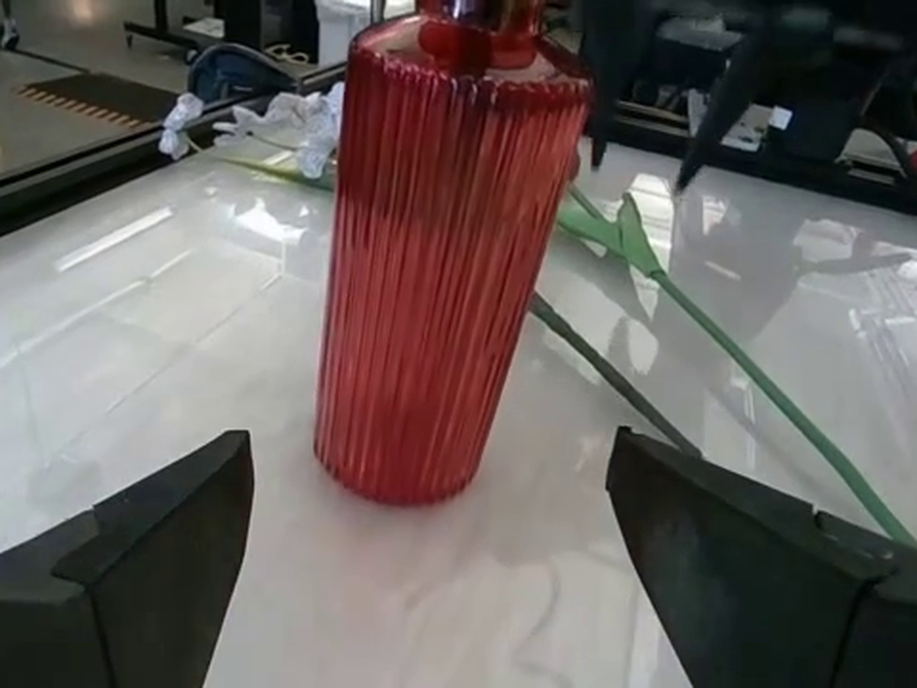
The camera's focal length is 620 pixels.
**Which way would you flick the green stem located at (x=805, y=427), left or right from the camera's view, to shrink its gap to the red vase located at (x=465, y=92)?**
Left.

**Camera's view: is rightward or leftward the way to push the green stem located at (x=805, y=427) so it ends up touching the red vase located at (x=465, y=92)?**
Leftward.

